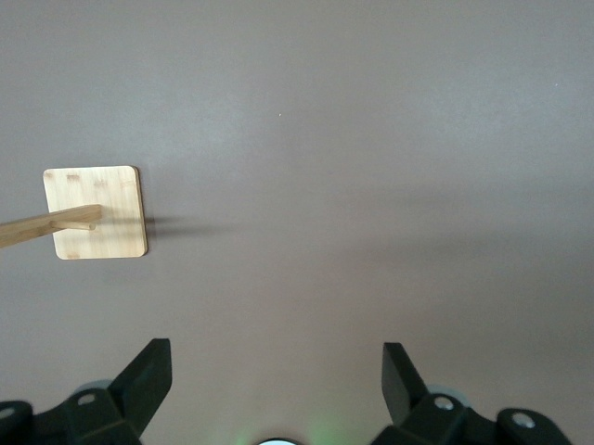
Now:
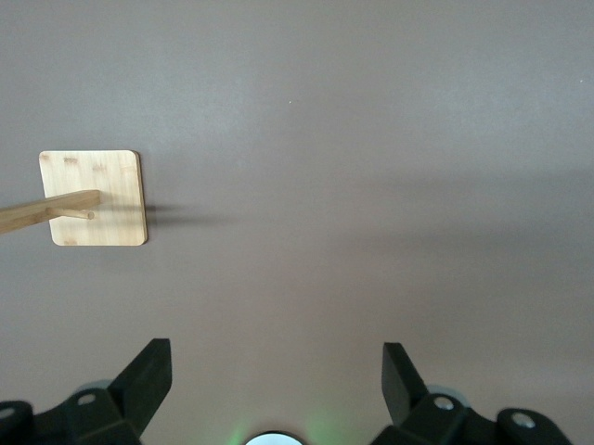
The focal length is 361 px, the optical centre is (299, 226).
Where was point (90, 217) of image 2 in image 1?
[92, 228]
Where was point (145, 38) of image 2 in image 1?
[141, 60]
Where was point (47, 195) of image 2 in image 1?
[51, 210]
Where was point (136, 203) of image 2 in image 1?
[136, 216]
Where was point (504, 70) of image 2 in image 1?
[482, 77]
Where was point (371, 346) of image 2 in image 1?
[372, 350]
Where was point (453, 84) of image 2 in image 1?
[435, 92]
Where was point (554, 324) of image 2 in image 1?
[548, 321]
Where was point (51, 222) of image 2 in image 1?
[55, 235]
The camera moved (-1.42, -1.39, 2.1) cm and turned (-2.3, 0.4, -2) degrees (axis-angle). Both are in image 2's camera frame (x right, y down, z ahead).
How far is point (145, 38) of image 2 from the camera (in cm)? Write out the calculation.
Same point in image 1: (141, 60)
Lens distortion: small
Without the rotation = (141, 60) rotated by (2.3, -0.4, 2) degrees = (141, 36)
Disparity in x = 141 − 145 = -4 px, too small to triangulate
Estimated depth ≈ 54.8 cm
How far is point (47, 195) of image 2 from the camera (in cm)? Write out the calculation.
Same point in image 1: (51, 210)
Lens distortion: small
Without the rotation = (51, 210) rotated by (2.3, -0.4, 2) degrees = (47, 187)
Disparity in y = 187 − 195 = -8 px, too small to triangulate
Estimated depth ≈ 59.4 cm
